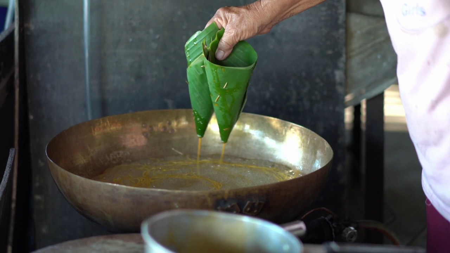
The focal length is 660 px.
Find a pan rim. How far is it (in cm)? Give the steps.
Location: (184, 192)
Edge pixels: (47, 155), (330, 160)
Size in pixels = √((330 - 47)² + (160 - 155)²) = 283 px
Real size ≈ 41.5 cm
Distance = focal length · real size / size in pixels = 660 · 41.5 / 283 = 96.8 cm
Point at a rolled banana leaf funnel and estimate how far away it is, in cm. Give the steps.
Location: (228, 81)
Edge pixels: (224, 30), (225, 142)
Size in pixels = √((225 - 224)² + (142 - 30)²) = 112 px
Real size ≈ 19.7 cm
Distance = focal length · real size / size in pixels = 660 · 19.7 / 112 = 116.1 cm
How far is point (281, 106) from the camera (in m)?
1.581
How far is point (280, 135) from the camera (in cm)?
134.3
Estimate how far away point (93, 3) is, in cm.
147.2
